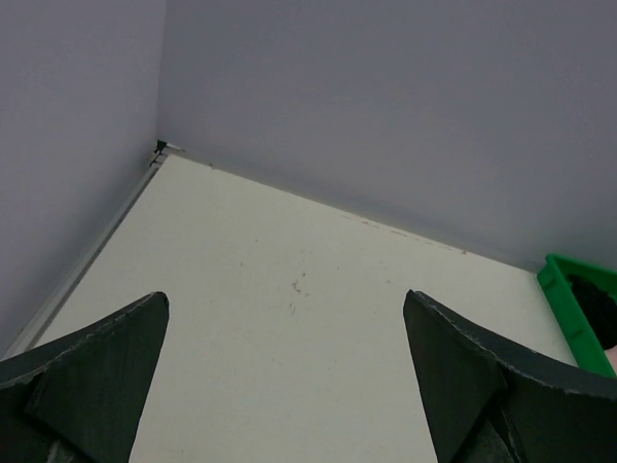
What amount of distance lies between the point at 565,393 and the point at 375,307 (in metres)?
0.63

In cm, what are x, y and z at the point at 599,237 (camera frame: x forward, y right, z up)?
(85.3, 63.1, -1.2)

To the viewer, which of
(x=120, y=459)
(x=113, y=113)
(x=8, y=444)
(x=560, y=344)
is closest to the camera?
(x=8, y=444)

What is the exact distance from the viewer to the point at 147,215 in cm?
67.4

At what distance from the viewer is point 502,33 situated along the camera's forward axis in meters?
0.62

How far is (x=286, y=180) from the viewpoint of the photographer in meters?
0.85

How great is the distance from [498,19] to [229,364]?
648 millimetres

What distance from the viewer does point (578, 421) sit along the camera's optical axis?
0.185 feet

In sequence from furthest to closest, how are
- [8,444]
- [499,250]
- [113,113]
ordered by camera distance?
[499,250]
[113,113]
[8,444]

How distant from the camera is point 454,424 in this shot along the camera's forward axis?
0.335ft

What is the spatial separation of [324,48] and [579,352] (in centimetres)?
71.5

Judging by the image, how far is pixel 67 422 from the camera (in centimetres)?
8.4

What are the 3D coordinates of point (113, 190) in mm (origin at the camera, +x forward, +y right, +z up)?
(682, -331, 69)

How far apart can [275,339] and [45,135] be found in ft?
1.26

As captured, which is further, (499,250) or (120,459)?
(499,250)

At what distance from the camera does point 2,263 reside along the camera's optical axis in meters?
0.43

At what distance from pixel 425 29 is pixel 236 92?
0.34 m

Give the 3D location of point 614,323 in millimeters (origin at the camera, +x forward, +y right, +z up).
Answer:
(770, 601, -181)

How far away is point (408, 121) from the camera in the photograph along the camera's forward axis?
2.416ft

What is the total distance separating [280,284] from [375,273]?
0.19 meters

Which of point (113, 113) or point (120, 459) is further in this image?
point (113, 113)

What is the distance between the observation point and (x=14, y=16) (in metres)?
0.35

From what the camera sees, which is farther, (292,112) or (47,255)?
(292,112)
